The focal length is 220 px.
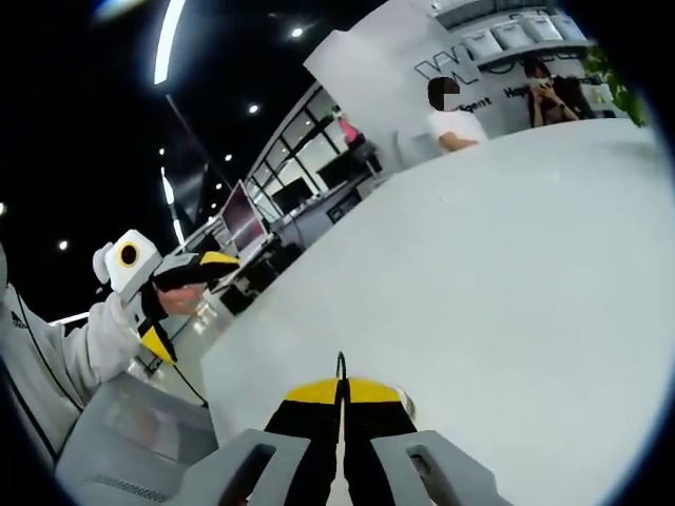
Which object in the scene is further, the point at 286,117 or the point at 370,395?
the point at 286,117

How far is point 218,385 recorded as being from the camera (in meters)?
0.330

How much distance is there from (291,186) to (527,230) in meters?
2.627

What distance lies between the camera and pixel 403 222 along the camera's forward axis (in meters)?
0.454

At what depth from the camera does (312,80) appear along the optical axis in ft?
7.202

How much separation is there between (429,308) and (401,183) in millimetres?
708

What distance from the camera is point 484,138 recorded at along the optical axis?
92.7 centimetres

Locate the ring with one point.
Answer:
(340,365)

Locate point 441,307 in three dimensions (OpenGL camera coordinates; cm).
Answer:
(10.2, -4.0, -20.6)

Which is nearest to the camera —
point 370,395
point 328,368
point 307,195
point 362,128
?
point 370,395

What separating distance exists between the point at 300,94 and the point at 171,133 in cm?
277.3

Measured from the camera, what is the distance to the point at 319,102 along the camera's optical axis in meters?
2.603

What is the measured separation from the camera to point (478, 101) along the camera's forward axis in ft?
4.272

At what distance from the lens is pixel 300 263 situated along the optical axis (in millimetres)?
687

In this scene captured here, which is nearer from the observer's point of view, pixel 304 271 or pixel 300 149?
pixel 304 271

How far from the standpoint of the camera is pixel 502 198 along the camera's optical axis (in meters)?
0.284

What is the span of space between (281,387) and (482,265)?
280mm

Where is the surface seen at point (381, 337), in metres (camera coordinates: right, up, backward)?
(0.043, -0.074, -0.224)
